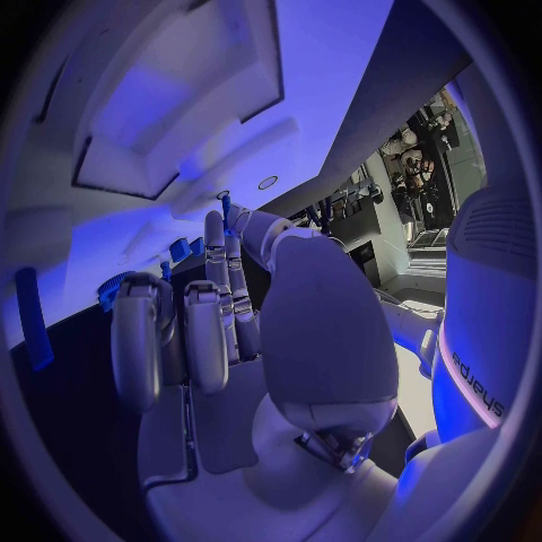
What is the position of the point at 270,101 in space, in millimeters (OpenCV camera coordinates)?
(1, -49, 42)

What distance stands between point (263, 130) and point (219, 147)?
0.095 ft

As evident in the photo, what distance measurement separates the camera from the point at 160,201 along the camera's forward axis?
8.9cm

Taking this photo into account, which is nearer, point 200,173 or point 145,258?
point 200,173

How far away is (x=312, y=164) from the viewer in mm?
175

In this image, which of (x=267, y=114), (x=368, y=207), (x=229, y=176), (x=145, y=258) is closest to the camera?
(x=267, y=114)

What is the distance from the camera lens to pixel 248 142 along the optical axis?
0.086 meters

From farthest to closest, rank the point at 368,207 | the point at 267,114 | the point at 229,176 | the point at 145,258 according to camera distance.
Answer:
the point at 368,207, the point at 145,258, the point at 229,176, the point at 267,114

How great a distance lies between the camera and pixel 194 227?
159 mm

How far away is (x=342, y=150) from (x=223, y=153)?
192 mm

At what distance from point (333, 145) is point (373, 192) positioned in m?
1.578

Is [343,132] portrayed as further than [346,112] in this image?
Yes

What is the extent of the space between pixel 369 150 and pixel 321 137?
7.94 inches

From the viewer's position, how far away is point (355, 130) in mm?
133

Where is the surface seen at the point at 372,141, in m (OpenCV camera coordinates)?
(0.174, -0.172, 0.181)

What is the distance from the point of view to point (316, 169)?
206mm

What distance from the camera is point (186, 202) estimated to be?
0.346ft

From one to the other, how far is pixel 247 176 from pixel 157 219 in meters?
0.081

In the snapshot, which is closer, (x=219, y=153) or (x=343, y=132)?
(x=219, y=153)

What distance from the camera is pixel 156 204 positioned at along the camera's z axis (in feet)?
0.289

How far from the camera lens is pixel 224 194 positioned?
126 millimetres

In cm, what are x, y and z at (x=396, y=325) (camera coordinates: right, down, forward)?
(38.4, 13.1, 34.0)
